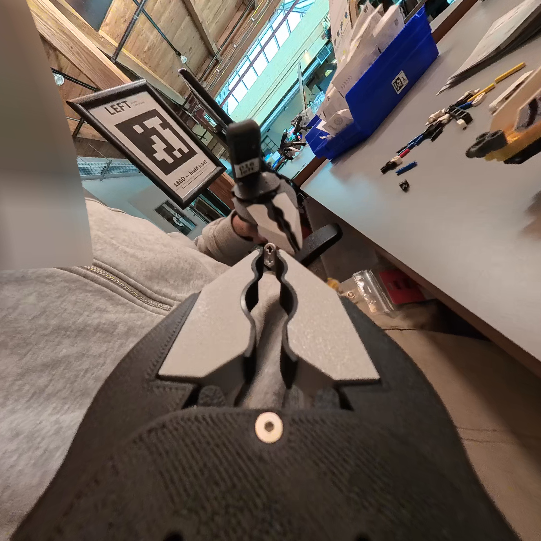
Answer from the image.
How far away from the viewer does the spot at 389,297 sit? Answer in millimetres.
about 262 mm

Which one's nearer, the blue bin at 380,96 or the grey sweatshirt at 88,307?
the grey sweatshirt

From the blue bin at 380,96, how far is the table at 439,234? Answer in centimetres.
about 50.7 cm

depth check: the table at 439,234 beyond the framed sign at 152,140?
no

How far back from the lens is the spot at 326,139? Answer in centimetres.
about 65.4 cm

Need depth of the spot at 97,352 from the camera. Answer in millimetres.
about 180 mm

